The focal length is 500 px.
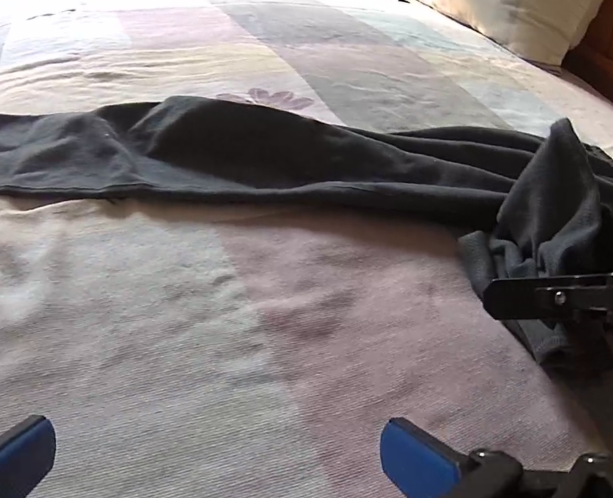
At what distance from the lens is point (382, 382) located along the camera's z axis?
257 mm

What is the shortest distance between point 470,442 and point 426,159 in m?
0.24

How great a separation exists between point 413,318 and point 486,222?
5.08 inches

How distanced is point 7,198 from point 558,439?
393 mm

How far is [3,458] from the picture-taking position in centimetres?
9.7

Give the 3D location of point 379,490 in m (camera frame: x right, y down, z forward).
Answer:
(0.037, 0.108, 0.210)

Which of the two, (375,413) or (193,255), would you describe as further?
(193,255)

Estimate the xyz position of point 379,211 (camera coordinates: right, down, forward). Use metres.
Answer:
(0.055, -0.029, 0.374)

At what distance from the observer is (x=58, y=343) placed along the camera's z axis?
0.23 meters

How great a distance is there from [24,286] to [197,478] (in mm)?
152

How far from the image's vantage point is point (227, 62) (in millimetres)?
574

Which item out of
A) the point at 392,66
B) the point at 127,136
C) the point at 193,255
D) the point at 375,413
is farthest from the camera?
the point at 392,66

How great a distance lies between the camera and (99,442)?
0.651 feet

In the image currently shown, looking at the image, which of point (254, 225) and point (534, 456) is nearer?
point (534, 456)

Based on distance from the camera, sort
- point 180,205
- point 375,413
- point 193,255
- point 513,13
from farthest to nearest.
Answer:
point 513,13 → point 180,205 → point 193,255 → point 375,413

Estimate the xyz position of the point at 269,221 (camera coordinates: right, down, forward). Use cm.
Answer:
(-2.5, -1.9, 34.3)

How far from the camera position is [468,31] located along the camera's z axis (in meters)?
0.99

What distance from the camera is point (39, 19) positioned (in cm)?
67.7

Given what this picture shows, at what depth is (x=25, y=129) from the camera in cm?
38.4

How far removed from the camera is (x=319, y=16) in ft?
2.71

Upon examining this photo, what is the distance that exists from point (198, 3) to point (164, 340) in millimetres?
758

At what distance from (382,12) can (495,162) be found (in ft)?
2.21

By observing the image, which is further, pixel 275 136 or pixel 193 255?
pixel 275 136
